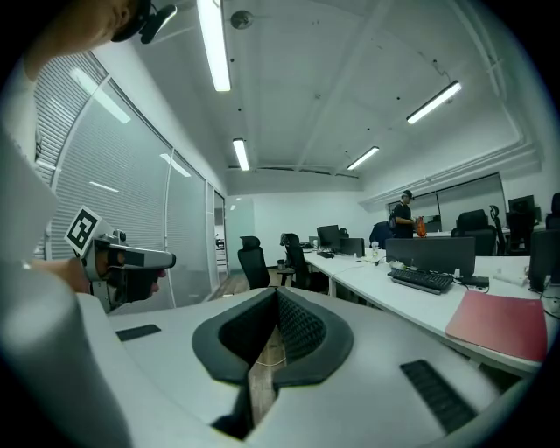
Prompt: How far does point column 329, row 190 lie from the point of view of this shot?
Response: 464.5 cm, roughly.

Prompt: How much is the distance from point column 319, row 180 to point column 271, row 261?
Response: Around 331.2 cm, point to point.

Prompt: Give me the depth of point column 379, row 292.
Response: 61.9 cm, roughly.

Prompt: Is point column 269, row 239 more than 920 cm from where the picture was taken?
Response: No

